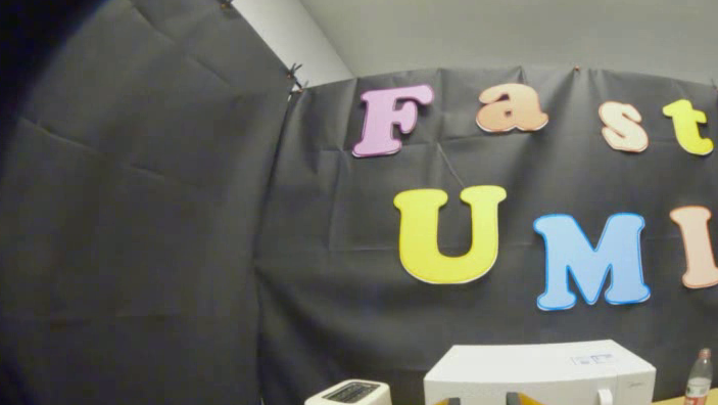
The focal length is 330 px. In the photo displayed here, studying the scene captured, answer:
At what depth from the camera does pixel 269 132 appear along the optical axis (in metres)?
1.28

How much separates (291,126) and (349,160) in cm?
34.6

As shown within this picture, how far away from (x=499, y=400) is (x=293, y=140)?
4.002 feet

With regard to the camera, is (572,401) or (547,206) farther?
(547,206)

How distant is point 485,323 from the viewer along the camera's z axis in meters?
0.82

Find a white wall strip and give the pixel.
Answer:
[271, 7]

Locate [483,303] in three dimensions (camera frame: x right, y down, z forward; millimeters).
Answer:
(350, 331, 849)

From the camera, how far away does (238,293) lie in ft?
3.32

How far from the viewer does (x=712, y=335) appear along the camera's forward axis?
1.540 feet

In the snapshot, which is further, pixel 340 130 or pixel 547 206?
pixel 340 130

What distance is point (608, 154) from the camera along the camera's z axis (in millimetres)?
869

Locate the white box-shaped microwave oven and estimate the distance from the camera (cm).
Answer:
[539,391], 40.9 cm

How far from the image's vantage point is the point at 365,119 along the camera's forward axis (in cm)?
129.2

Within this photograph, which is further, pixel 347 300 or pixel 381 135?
pixel 381 135

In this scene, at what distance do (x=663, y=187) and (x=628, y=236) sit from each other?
0.27m

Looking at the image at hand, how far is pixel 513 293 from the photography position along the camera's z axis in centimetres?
82.7

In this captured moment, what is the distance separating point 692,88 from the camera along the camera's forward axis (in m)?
0.82

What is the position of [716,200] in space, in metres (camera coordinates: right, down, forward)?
(1.220, -0.075, 0.631)

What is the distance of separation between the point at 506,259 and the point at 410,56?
8.178 feet
